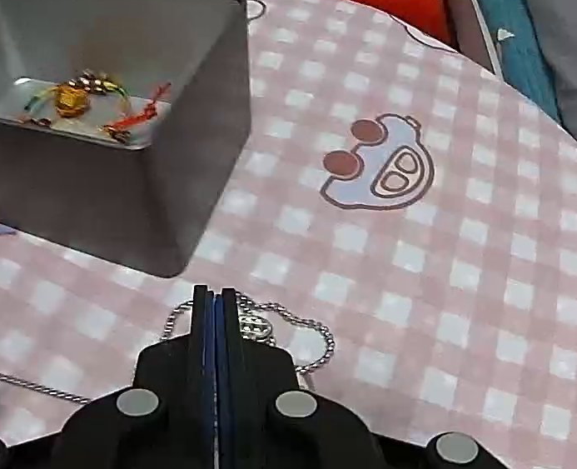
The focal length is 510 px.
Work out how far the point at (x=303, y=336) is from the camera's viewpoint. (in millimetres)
Approximately 177mm

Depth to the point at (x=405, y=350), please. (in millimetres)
Approximately 176mm

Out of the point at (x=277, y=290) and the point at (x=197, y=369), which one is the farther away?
The point at (x=277, y=290)

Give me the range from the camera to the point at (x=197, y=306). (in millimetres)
Approximately 111mm

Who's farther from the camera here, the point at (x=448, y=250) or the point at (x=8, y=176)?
The point at (x=448, y=250)

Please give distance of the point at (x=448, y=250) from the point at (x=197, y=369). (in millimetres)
Approximately 137mm

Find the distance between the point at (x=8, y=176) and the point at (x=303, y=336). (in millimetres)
Approximately 120mm

